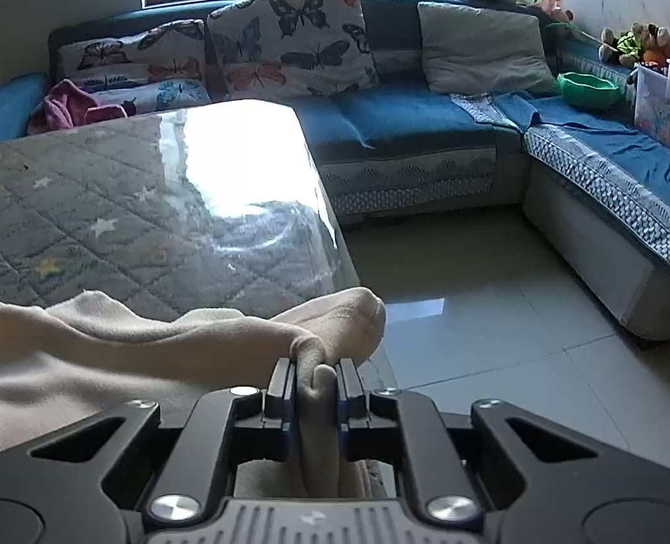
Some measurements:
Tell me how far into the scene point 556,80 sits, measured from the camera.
The camera is 1781 millimetres from point 556,80.
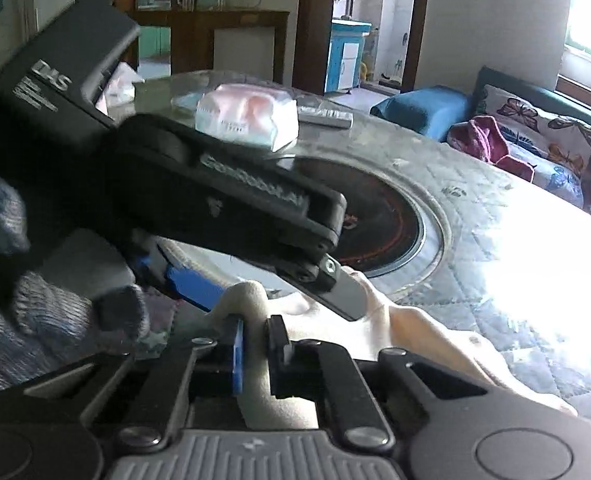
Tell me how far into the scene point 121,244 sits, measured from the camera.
The camera is 140 millimetres from point 121,244.
